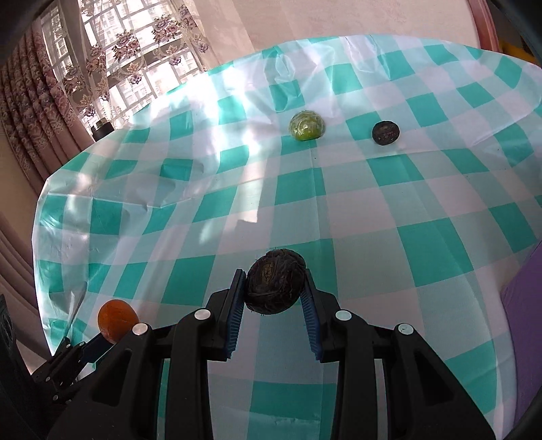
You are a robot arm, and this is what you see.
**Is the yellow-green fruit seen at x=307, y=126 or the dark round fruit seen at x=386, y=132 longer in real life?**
the yellow-green fruit

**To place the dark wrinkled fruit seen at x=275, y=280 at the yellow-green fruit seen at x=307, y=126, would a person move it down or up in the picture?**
up

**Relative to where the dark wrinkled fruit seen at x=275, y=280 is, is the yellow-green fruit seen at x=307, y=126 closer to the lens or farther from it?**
farther

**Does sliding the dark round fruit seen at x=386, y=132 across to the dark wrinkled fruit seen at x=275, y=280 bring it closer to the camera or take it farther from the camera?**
closer

